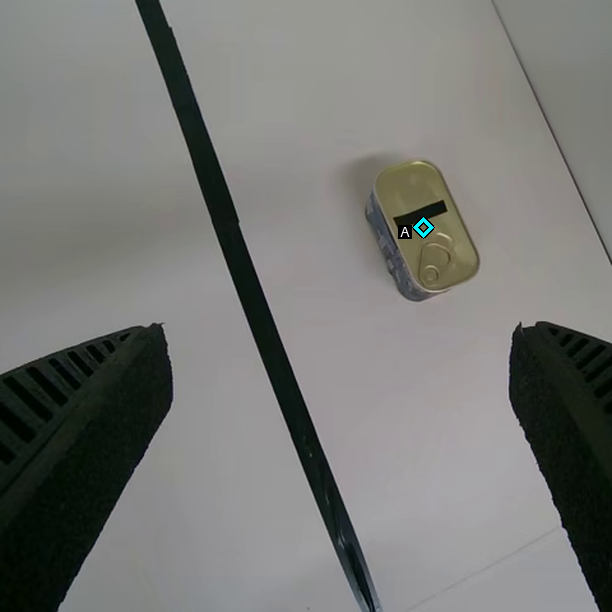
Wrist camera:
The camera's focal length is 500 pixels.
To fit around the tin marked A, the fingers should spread 66 millimeters.
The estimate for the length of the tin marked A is 102 millimeters.
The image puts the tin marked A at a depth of 371 millimeters.
